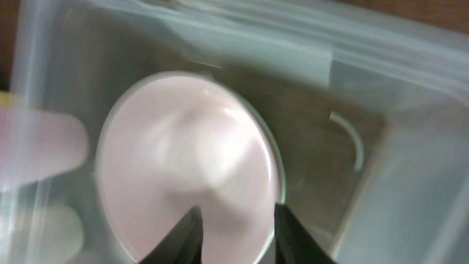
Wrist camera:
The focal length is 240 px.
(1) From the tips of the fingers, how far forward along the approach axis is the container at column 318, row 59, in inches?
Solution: 3.6
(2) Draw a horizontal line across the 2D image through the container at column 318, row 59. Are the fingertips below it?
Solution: yes
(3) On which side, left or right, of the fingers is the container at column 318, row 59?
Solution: right
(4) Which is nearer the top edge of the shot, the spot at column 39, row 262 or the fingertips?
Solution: the fingertips
